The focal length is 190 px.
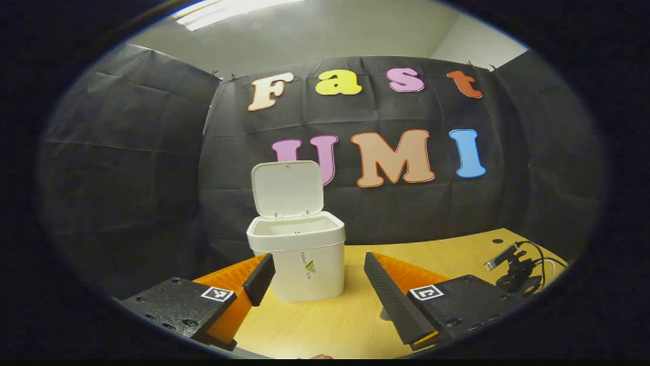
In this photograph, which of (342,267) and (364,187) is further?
(364,187)

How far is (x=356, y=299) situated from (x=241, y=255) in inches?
28.41

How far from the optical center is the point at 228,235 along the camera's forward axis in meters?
0.88

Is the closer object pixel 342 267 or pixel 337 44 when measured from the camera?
pixel 342 267

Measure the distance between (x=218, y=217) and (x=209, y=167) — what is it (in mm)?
311

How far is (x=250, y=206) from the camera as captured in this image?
86.9cm

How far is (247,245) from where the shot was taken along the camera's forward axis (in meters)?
0.87

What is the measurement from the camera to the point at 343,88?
804mm

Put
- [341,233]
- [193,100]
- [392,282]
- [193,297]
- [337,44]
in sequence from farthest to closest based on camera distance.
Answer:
[337,44] → [193,100] → [341,233] → [392,282] → [193,297]

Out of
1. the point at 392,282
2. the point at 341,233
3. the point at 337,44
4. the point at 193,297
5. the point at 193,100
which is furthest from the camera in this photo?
the point at 337,44

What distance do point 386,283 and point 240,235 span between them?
95.1cm

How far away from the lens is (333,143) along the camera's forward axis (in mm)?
792

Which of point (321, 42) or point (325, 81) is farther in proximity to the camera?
point (321, 42)

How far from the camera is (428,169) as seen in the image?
2.340ft

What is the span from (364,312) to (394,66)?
3.801 feet

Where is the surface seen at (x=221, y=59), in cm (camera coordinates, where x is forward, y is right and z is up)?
(126.9, -105.2, 143.1)

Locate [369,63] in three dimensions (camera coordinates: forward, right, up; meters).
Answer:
(0.788, 0.244, 0.720)

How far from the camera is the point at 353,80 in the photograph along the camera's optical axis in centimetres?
80.0

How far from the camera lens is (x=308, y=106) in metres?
0.82

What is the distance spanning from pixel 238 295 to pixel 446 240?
2.943 ft

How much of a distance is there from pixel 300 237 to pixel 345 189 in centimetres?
50.2

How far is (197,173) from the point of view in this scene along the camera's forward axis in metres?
0.86

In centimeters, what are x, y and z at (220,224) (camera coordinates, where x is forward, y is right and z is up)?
(87.5, -56.3, -26.0)
